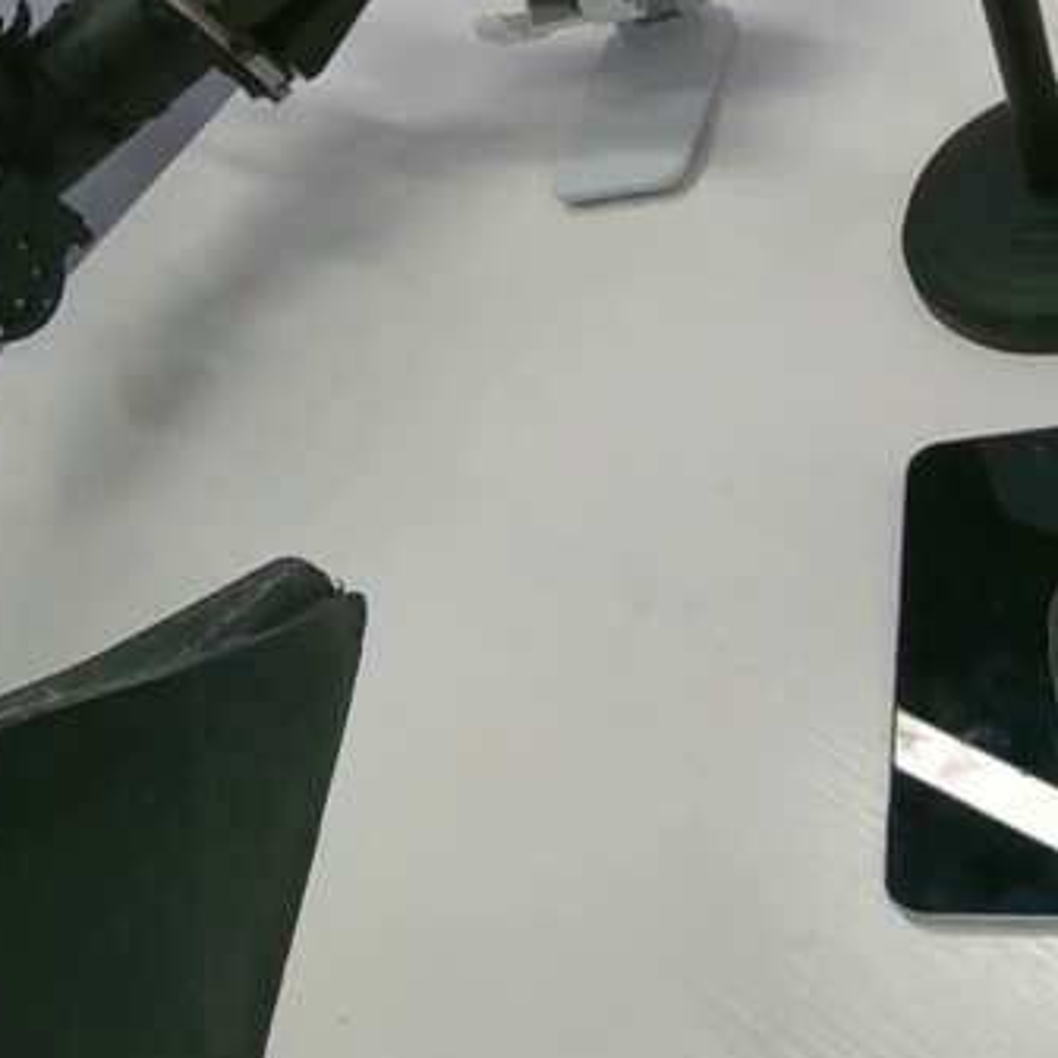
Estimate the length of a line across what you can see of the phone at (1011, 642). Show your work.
Actual size ≈ 14.4 cm
Opposite edges: (995, 916), (1024, 432)
Size in pixels = √((1024 − 995)² + (916 − 432)²) = 485 px
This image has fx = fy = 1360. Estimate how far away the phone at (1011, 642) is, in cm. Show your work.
Distance = focal length × actual size / size in pixels = 1360 × 14.4 / 485 = 40.4 cm
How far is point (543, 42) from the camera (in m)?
0.671
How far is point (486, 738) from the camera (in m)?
0.452
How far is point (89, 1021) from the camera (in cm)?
8.7
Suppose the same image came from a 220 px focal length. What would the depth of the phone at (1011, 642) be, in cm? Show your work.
Distance = focal length × actual size / size in pixels = 220 × 14.4 / 485 = 6.5 cm
